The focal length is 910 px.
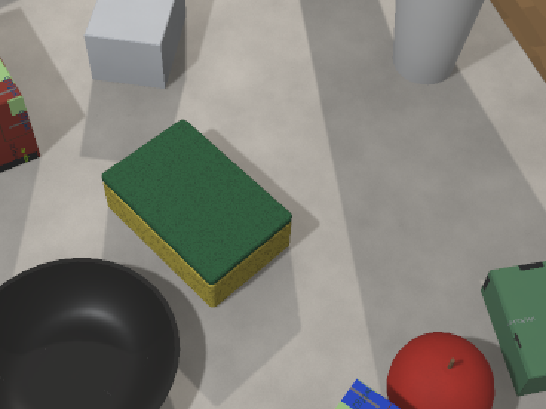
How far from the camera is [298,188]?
649 millimetres

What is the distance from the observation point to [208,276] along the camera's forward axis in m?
0.566

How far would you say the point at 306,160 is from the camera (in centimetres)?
66.2

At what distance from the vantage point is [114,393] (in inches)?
22.12

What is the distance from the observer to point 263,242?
0.583m

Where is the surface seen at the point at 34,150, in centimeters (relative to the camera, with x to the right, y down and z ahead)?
(-16.5, -3.8, 64.8)

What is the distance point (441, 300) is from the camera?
60.4 centimetres

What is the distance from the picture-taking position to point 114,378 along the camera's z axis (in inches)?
22.31

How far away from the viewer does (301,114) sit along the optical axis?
0.685 m

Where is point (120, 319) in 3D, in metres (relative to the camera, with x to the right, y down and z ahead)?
(-0.094, 0.071, 0.584)

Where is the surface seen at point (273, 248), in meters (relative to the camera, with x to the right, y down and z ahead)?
(0.001, 0.029, 0.603)

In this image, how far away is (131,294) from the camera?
1.906 feet
